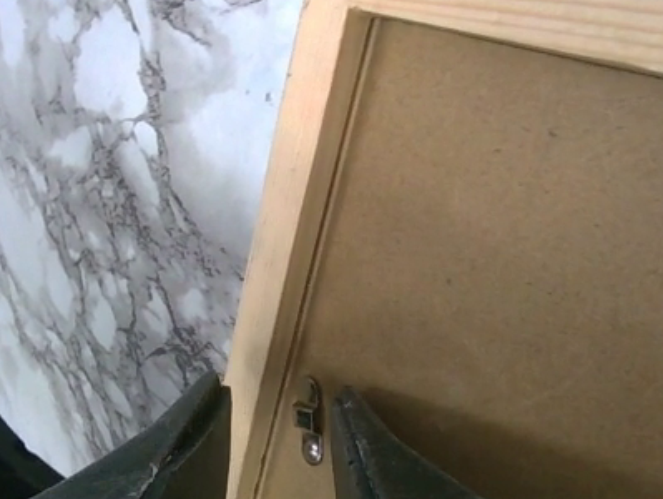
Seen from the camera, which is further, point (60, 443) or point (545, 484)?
point (60, 443)

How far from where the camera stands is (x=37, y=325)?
31.5cm

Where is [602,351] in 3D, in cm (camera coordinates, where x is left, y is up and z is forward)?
(-4.5, -1.7, 10.8)

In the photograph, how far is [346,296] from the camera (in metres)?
0.147

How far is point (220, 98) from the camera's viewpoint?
7.73 inches

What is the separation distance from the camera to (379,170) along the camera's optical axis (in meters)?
0.139

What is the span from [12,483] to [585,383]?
0.534 feet

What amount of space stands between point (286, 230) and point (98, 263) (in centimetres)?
13.9

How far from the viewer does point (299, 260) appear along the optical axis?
5.89 inches

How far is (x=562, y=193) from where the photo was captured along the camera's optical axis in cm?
11.2

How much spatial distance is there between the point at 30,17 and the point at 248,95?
164 millimetres

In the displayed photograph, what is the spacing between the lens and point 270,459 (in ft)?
0.544

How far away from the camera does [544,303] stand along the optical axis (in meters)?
0.116

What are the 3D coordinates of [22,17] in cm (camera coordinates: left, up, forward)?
(14.0, 10.5, 29.9)

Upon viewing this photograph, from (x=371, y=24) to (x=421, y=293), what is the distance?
0.054 m

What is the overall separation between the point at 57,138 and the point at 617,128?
0.241m

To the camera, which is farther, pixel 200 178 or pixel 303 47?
pixel 200 178

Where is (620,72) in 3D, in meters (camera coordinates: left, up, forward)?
(-0.044, 0.027, 0.104)

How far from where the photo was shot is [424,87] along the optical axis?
13.0 cm

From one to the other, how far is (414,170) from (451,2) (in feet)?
0.104

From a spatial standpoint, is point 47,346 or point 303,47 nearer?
point 303,47

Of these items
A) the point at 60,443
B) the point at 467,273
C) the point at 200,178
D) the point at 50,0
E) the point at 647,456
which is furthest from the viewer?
the point at 60,443

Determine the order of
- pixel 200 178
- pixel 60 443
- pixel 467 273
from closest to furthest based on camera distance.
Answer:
pixel 467 273
pixel 200 178
pixel 60 443
